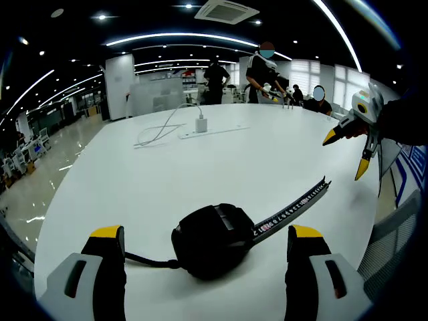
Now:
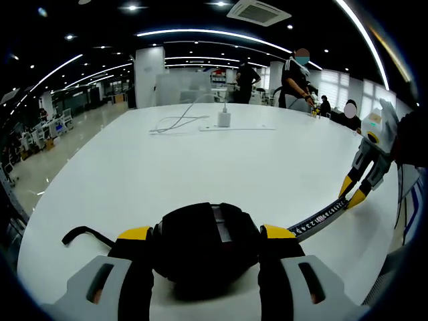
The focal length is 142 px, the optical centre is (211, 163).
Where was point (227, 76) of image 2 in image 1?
[197, 76]
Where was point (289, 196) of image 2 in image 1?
[270, 188]
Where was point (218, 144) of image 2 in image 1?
[200, 150]
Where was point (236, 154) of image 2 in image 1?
[218, 157]
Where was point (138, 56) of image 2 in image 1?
[108, 66]
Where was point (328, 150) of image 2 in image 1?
[303, 140]
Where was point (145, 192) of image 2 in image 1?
[146, 205]
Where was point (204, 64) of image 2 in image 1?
[173, 67]
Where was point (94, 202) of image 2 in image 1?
[100, 223]
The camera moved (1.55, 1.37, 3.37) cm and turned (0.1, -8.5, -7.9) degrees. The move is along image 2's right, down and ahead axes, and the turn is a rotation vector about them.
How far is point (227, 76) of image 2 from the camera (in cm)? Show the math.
Same point in image 1: (197, 76)
Lens distortion: too large to triangulate
Estimated depth: about 483.7 cm
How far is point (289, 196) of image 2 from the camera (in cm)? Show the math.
Same point in image 1: (270, 188)
Lens distortion: too large to triangulate
Estimated depth: about 20.9 cm
